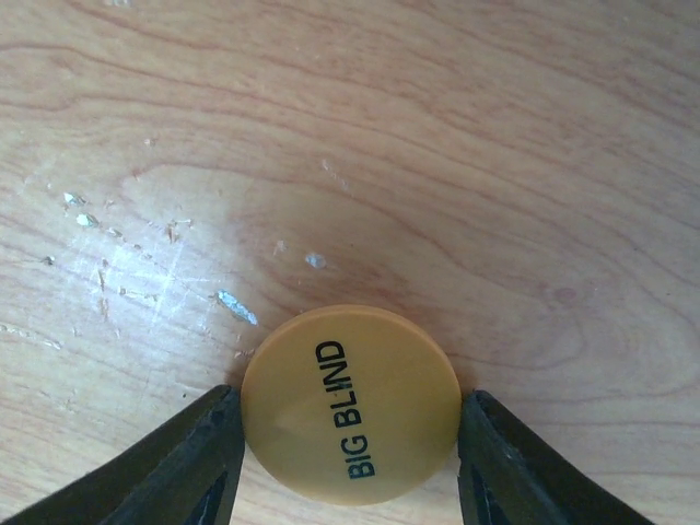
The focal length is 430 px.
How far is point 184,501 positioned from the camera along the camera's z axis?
0.063 meters

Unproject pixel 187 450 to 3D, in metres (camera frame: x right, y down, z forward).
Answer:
(-0.024, 0.028, 0.063)

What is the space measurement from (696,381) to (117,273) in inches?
4.99

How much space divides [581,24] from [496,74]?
0.017 metres

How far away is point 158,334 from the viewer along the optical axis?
9.3cm

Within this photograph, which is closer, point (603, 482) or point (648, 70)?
point (648, 70)

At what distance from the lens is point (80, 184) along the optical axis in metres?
0.084

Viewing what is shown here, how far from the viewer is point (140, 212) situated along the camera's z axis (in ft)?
0.282

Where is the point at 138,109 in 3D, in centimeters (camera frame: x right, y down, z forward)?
(-4.0, -2.9, 8.1)

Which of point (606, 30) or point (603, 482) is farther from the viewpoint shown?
point (603, 482)

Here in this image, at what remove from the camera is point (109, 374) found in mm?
96

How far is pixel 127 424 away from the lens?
0.099 meters

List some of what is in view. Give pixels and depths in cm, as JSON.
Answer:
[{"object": "orange disc", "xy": [348, 403], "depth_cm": 8.9}]

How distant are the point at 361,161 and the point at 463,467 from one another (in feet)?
0.222

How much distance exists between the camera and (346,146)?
0.267 ft

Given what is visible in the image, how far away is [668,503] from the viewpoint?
10.1cm

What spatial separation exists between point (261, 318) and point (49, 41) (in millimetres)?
65
